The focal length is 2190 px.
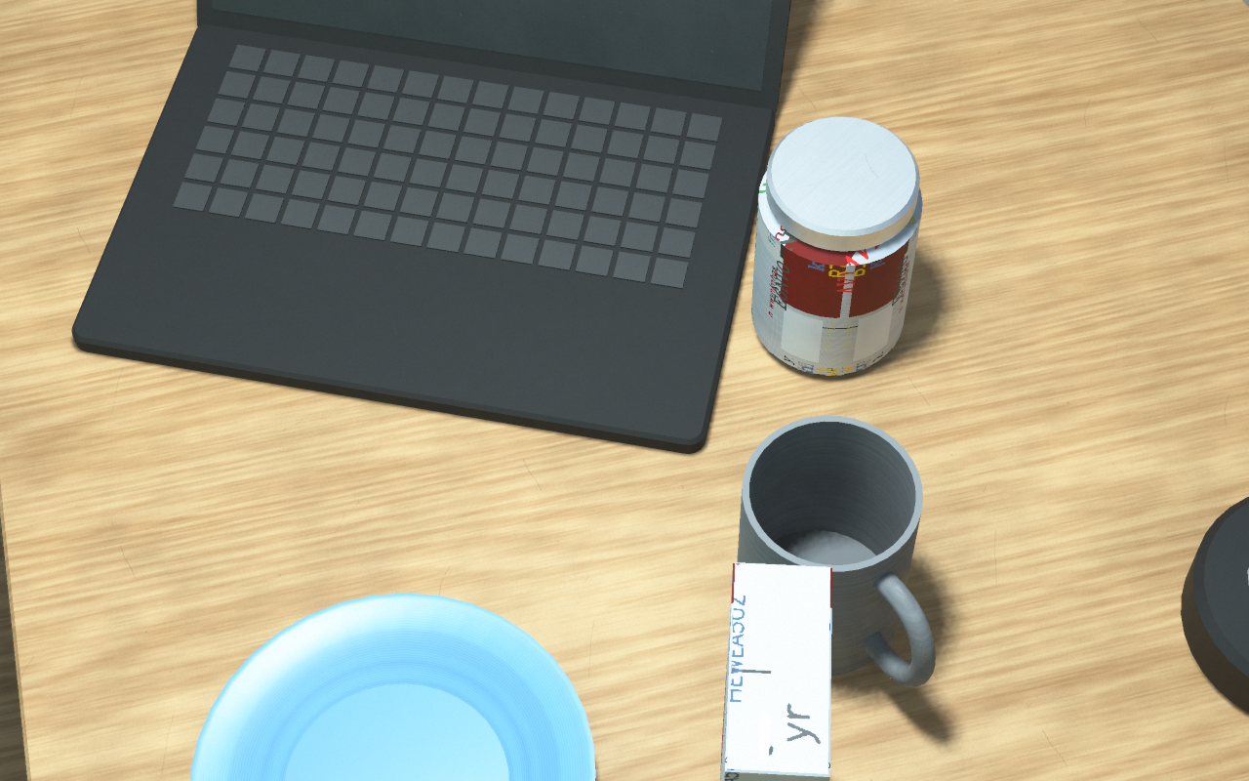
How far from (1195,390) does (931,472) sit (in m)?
0.14

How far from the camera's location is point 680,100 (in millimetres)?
1147

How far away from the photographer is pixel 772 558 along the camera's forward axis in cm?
90.8

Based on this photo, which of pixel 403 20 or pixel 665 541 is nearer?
pixel 665 541

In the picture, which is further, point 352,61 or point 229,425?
point 352,61

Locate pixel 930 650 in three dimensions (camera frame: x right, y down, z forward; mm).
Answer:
(127, 108, 908)

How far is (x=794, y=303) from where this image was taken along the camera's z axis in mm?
1018

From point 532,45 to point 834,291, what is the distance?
0.25 m

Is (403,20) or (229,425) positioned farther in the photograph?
(403,20)

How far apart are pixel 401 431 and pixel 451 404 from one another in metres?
0.03

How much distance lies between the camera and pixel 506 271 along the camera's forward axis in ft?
3.57

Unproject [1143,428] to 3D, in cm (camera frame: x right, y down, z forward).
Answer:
(24.8, 1.8, 104.8)

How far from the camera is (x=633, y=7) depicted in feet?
3.70

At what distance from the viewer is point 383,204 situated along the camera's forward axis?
111.0 centimetres

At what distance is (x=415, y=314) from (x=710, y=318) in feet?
0.47

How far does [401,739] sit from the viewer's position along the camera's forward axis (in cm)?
96.0

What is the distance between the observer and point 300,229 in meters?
1.10
